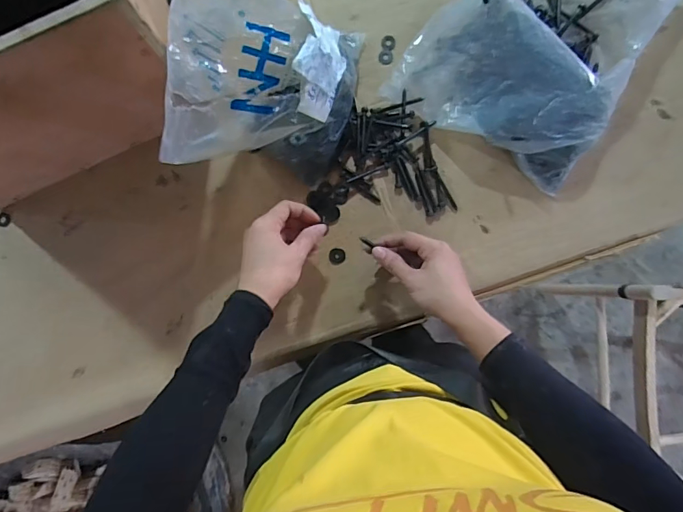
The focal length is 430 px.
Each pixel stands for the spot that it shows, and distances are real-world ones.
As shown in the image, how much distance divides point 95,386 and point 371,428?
1.378 ft

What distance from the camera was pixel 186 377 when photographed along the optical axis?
374mm

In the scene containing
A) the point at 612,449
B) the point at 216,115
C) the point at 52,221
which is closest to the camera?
the point at 612,449

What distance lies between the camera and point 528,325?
1.34 m

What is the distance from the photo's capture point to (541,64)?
0.50 meters

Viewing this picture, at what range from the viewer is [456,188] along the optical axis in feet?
1.85

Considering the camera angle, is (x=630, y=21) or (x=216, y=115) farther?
(x=630, y=21)

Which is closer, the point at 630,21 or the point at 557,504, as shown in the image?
the point at 557,504

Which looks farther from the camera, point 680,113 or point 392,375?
point 680,113

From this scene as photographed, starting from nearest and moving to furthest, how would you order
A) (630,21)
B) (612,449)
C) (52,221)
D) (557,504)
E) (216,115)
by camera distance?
(557,504), (612,449), (216,115), (630,21), (52,221)

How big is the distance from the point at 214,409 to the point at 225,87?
32.1 centimetres

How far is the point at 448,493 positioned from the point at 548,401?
0.20m

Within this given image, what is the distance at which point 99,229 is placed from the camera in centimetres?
57.0

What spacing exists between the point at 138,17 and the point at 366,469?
15.62 inches

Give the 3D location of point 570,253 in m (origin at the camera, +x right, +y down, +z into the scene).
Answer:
(0.292, -0.003, 0.553)

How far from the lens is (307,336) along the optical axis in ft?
1.78

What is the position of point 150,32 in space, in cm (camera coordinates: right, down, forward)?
(-17.3, -20.1, 38.7)

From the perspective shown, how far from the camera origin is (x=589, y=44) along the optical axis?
579 mm

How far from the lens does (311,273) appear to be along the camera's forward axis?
1.810 ft

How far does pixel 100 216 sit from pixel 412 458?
0.51 m

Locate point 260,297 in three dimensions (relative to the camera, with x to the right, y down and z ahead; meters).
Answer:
(-0.080, 0.041, 0.424)

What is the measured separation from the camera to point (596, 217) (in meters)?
0.56

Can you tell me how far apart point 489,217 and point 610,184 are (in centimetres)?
16.9
